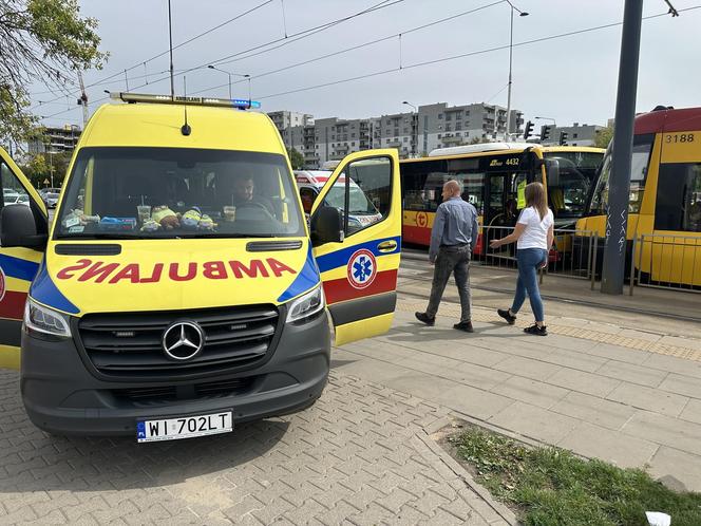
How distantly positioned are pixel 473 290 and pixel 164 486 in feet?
23.9

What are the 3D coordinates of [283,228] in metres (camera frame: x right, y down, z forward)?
(-0.53, -0.27, 4.04)

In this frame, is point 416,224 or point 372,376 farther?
point 416,224

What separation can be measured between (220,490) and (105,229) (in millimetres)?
1976

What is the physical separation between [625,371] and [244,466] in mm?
3804

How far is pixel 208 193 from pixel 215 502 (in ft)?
7.35

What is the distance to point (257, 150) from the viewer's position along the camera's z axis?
14.2ft

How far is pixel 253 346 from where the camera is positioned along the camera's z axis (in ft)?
10.4

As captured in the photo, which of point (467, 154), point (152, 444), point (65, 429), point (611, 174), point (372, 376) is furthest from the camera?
point (467, 154)

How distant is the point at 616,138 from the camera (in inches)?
350

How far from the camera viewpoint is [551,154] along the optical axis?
41.4ft

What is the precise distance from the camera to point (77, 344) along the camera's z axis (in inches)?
115

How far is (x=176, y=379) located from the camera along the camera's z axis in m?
2.98

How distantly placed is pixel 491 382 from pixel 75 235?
3660 mm

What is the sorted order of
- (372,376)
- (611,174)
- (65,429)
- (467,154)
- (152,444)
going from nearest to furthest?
(65,429) → (152,444) → (372,376) → (611,174) → (467,154)

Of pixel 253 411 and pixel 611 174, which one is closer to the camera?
pixel 253 411

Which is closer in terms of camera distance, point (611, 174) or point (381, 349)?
point (381, 349)

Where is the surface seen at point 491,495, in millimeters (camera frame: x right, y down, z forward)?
(815, 1346, 2982)

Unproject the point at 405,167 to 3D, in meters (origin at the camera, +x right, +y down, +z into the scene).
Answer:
(1.78, -3.07, 16.56)

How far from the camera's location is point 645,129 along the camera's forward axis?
9383 mm

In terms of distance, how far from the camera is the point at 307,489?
304 centimetres

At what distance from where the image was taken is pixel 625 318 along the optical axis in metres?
7.37

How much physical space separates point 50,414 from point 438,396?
2.92 m
